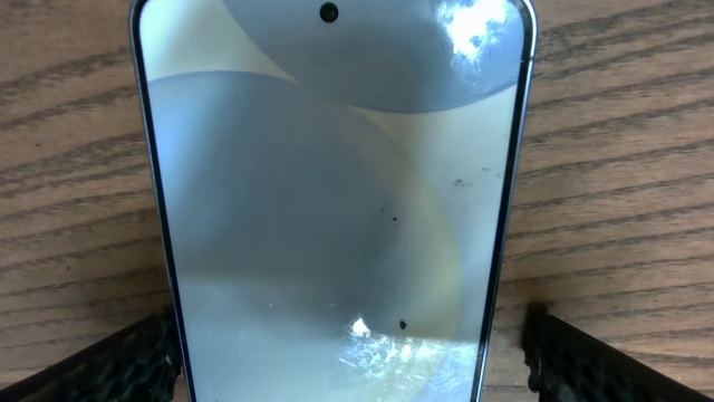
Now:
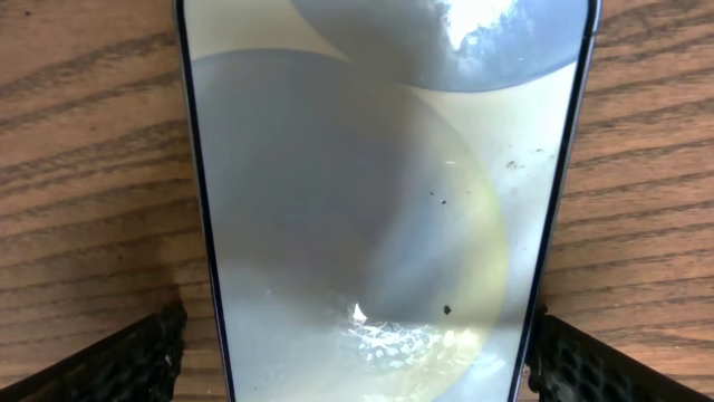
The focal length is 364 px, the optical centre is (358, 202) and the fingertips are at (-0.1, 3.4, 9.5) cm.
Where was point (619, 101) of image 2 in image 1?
[546, 116]
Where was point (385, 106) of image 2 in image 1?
[332, 126]
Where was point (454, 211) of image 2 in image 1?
[406, 227]
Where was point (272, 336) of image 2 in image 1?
[239, 349]
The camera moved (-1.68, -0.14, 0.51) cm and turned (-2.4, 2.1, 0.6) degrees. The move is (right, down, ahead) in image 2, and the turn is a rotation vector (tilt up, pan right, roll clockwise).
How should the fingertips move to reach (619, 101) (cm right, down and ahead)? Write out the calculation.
Same point in image 1: (546, 116)
Lens distortion: small
Without the rotation = (546, 116) rotated by (2.4, -2.1, -0.6) degrees = (530, 100)
Shift in x = 530 - 619 = -89 px
Pixels from centre = 530 - 358 = 172 px
Depth = (focal length * move right - pixels from centre * move ahead) / shift = (364 * (-1.68) - 172 * 0.51) / (-89) = (-611.52 - 87.72) / (-89) = -699.24 / (-89) = 7.9 cm
Right of the camera = (x - centre x) * depth / focal length = (619 - 358) * 7.9 / 364 = 5.7 cm
Down from the camera = (y - centre y) * depth / focal length = (101 - 202) * 7.9 / 364 = -2.2 cm
From the fingertips = (right, down, depth) - fingertips = (5.7, -2.2, 7.9) - (-0.1, 3.4, 9.5) = (5.8, -5.6, -1.6) cm
Would closing now pinch that exact spot? no
